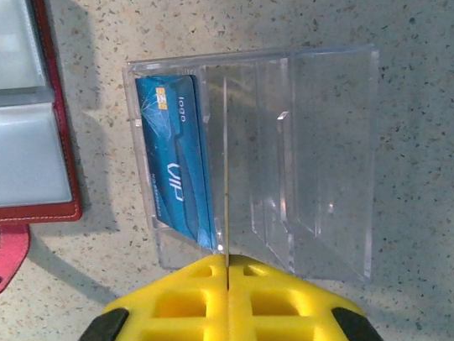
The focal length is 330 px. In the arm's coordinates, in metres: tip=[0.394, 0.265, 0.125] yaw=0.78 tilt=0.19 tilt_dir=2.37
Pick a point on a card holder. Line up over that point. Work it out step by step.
Card holder: at (14, 162)
Where the gripper would land: (227, 159)
Error right in the image ≈ -0.129 m
Error up in the image ≈ 0.001 m
Image right, in the arm's axes = (cos(yaw), sin(yaw)) = (cos(0.78), sin(0.78)) = (0.711, 0.703)
Image up, in the arm's axes = (-sin(yaw), cos(yaw)) = (-0.703, 0.711)
Move = error right × image right + error up × image up = -0.129 × (0.711, 0.703) + 0.001 × (-0.703, 0.711) = (-0.092, -0.090) m
New position = tip + move = (0.394, 0.265) + (-0.092, -0.090) = (0.302, 0.175) m
Length of the move = √((-0.092)² + (-0.090)²) = 0.129 m
Lined up before the move (within 0.02 m)? 0.129 ≥ 0.02, so no
